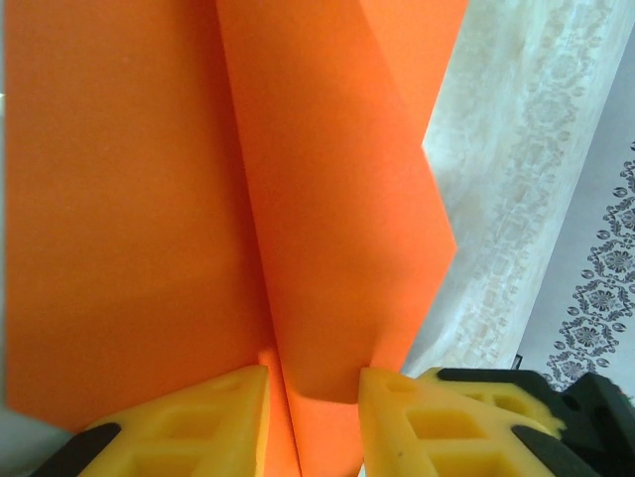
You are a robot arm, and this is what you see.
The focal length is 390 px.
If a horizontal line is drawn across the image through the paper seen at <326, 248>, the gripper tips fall below it.
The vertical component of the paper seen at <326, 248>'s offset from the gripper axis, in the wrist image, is 0.036 meters up.
